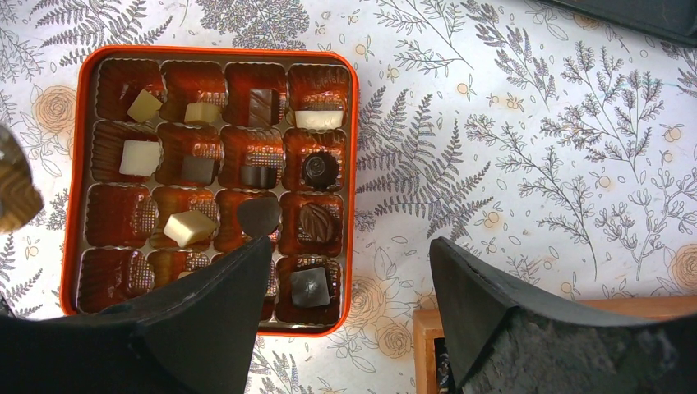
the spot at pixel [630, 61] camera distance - 288 mm
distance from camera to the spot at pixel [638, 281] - 277 mm
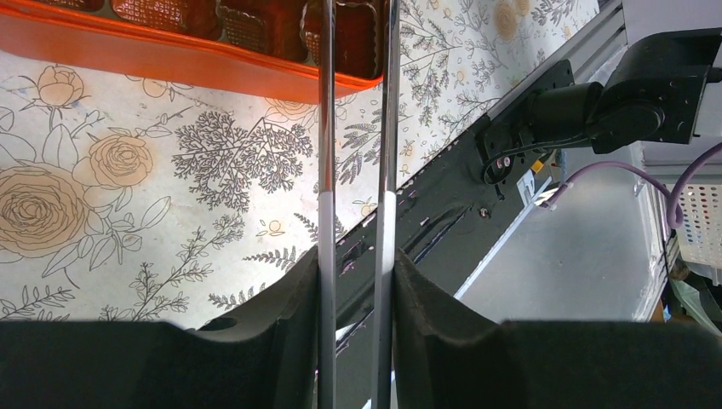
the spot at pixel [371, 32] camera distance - 214 mm
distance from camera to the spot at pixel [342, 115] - 262 mm
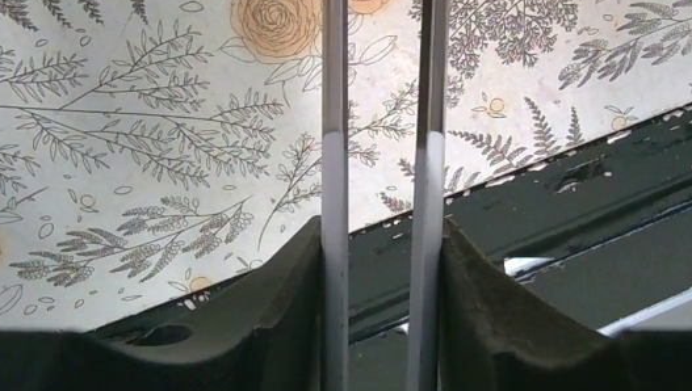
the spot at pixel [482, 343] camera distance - 75 mm
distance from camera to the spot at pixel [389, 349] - 322 mm
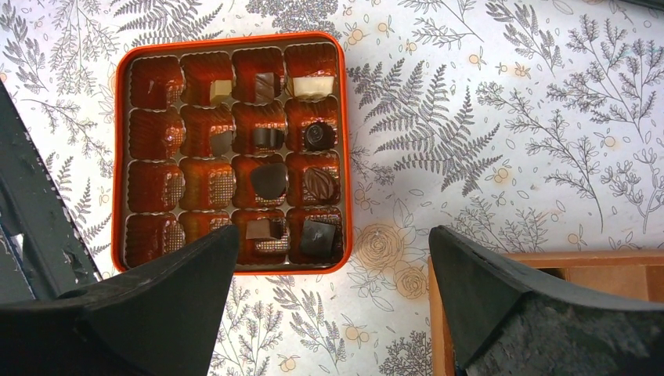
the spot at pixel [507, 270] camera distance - 92 mm
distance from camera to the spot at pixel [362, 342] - 291 mm
